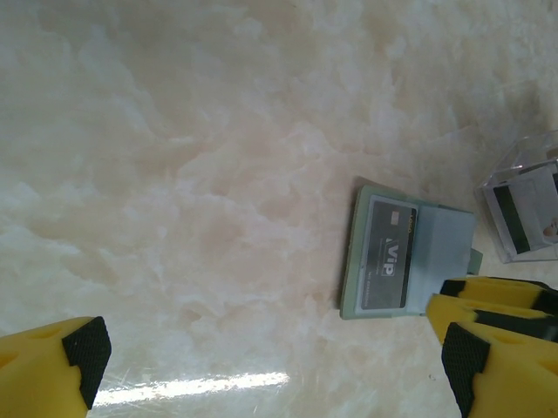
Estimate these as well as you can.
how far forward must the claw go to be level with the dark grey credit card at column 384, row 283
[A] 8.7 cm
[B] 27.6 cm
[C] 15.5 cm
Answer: C
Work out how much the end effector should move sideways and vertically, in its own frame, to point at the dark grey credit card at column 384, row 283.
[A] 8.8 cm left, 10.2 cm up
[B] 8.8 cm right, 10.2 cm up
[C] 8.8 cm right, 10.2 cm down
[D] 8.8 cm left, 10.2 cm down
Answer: C
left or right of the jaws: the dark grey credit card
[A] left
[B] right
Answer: B
